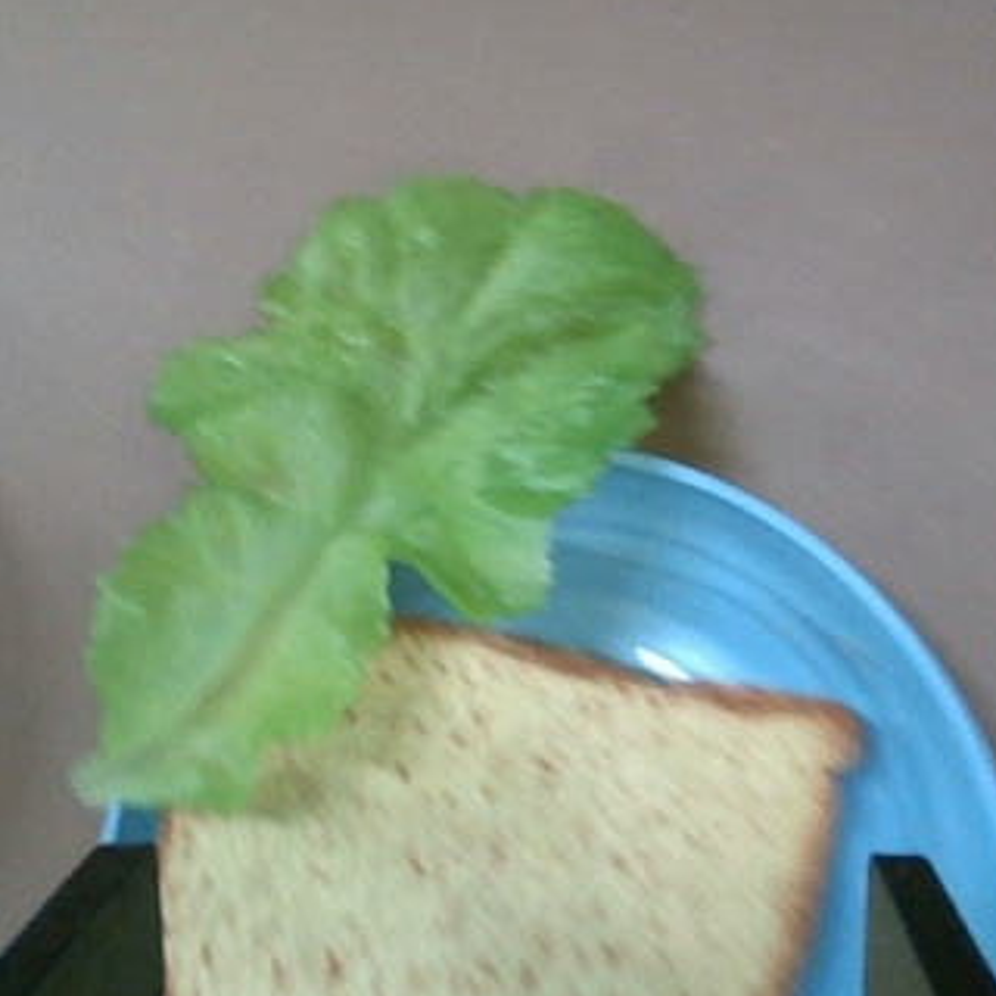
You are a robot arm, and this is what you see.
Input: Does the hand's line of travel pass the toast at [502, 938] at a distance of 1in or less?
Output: no
